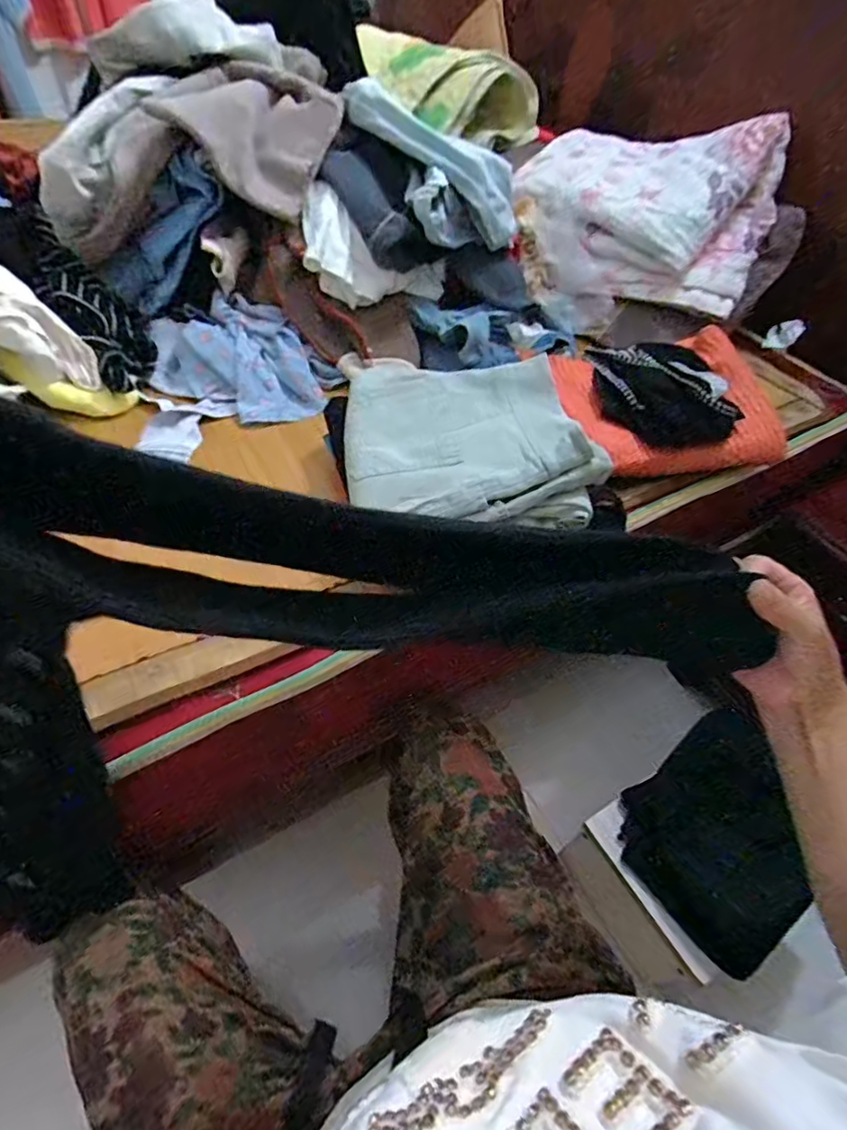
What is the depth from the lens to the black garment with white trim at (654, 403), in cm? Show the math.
Opposite edges: (596, 405), (737, 405)
Real size across the line of sight ≈ 18.8 cm
Size in the image = 737 − 596 = 141 px
Focal length ≈ 570 px
Distance = focal length × real size / size in the image = 570 × 18.8 / 141 = 76.0 cm
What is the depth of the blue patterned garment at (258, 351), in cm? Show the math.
Opposite edges: (152, 323), (331, 390)
Real size across the line of sight ≈ 26.8 cm
Size in the image = √((331 − 152)² + (390 − 323)²) = 191 px
Distance = focal length × real size / size in the image = 570 × 26.8 / 191 = 80.0 cm
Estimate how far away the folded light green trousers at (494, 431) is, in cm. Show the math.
Opposite edges: (343, 457), (611, 459)
Real size across the line of sight ≈ 28.5 cm
Size in the image = √((611 − 343)² + (459 − 457)²) = 268 px
Distance = focal length × real size / size in the image = 570 × 28.5 / 268 = 60.6 cm
